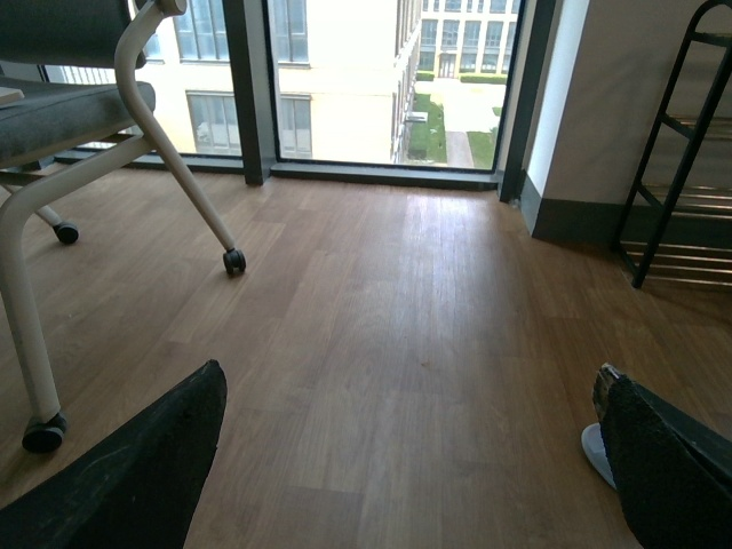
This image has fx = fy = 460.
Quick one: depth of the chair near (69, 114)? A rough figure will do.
Approximately 26 inches
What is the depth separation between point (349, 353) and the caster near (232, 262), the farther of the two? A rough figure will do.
Approximately 8 inches
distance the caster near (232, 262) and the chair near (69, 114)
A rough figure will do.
Approximately 17 inches
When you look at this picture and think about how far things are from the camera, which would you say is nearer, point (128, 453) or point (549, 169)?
Point (128, 453)
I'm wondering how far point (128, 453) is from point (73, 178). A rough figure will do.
Approximately 29 inches
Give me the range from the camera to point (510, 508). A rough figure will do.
Approximately 23 inches
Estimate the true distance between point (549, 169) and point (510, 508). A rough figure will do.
Approximately 32 inches
